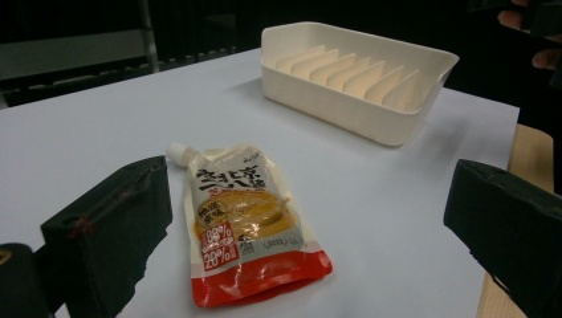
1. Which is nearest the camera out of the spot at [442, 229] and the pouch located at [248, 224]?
pouch located at [248, 224]
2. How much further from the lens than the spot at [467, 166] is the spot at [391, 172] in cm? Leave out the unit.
22
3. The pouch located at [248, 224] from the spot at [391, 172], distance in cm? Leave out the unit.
17
